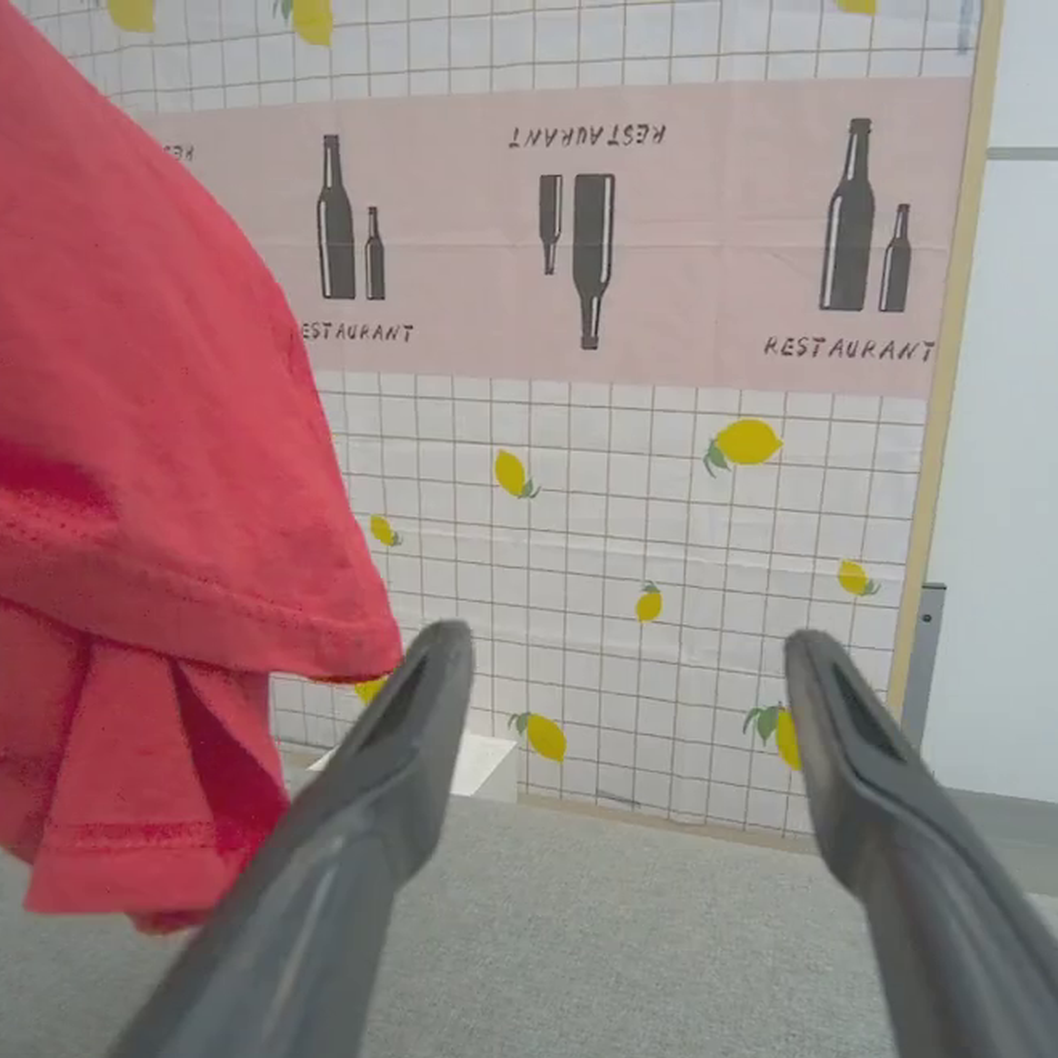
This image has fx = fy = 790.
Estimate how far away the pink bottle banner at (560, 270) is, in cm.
83.1
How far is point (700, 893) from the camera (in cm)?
41.8
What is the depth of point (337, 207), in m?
0.93
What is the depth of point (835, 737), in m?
0.09
